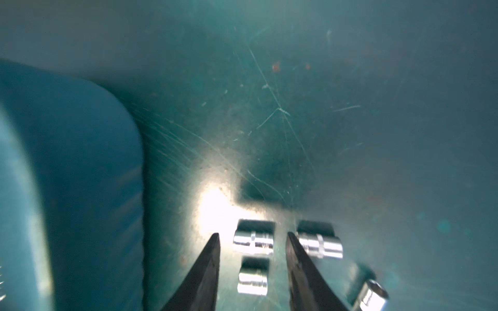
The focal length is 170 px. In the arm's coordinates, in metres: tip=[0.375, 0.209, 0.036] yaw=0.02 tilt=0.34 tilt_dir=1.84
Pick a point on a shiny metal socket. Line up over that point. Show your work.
Shiny metal socket: at (372, 298)
Where the gripper would land: (251, 229)
Gap right in the image ≈ 0.077 m
Gap up in the image ≈ -0.039 m
Image right, in the arm's axes = (cos(yaw), sin(yaw)) = (cos(0.02), sin(0.02)) = (1.000, 0.020)
Image up, in the arm's axes = (-sin(yaw), cos(yaw)) = (-0.020, 1.000)
Move = gap right × image right + gap up × image up = 0.077 × (1.000, 0.020) + (-0.039) × (-0.020, 1.000) = (0.078, -0.037) m
Goal = tip + move = (0.375, 0.209) + (0.078, -0.037) = (0.453, 0.172) m
Distance to move = √(0.078² + (-0.037)²) = 0.086 m
Lined up before the move (within 0.02 m)? 0.086 ≥ 0.02, so no
